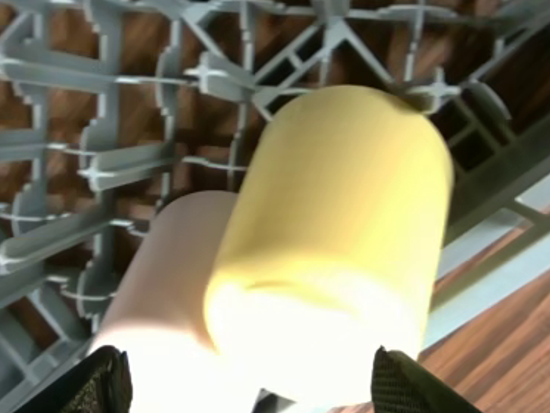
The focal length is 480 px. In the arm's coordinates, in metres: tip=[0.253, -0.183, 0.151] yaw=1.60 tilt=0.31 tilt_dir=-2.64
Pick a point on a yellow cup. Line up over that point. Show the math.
Yellow cup: at (319, 292)
Where the gripper would land: (270, 302)
Offset right in the image ≈ 0.013 m
Offset up in the image ≈ 0.004 m
Image right, in the arm's axes = (cos(yaw), sin(yaw)) = (cos(1.60), sin(1.60)) = (-0.029, 1.000)
Image up, in the arm's axes = (-sin(yaw), cos(yaw)) = (-1.000, -0.029)
Move = offset right · image right + offset up · image up = 0.013 · (-0.029, 1.000) + 0.004 · (-1.000, -0.029) = (-0.004, 0.013) m
Goal = tip + move = (0.253, -0.183) + (-0.004, 0.013) = (0.249, -0.170) m
Distance to move = √((-0.004)² + 0.013²) = 0.014 m
Lined up to begin with (within 0.02 m)? 0.014 < 0.02, so yes
